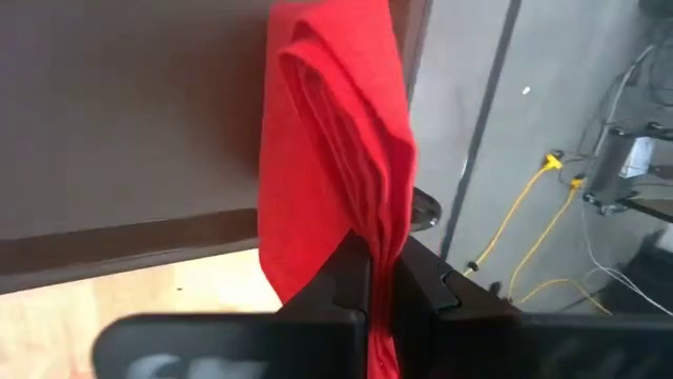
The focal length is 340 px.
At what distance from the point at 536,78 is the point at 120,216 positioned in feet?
7.184

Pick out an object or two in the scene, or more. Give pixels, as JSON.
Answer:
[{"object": "red napkin", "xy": [338, 167]}]

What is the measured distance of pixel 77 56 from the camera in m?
0.161

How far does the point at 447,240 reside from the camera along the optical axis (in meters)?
2.101

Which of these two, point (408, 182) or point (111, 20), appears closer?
point (408, 182)

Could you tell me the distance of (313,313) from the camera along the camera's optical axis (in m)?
0.057

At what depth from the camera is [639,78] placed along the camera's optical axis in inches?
96.46

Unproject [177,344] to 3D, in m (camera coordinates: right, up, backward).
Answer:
(-0.017, -0.016, -0.035)

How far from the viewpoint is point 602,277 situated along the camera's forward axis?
13.214 feet

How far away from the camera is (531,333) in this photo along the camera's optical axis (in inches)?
1.33

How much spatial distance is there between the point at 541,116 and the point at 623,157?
1309 millimetres

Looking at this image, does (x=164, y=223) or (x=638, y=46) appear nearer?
(x=164, y=223)

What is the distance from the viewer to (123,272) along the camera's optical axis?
19.5cm

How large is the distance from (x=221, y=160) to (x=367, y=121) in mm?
151

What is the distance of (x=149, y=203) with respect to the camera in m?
0.204

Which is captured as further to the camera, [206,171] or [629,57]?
[629,57]

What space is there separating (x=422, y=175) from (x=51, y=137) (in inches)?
66.25

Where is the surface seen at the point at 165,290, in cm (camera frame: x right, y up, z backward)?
(-11.6, -7.0, -23.1)
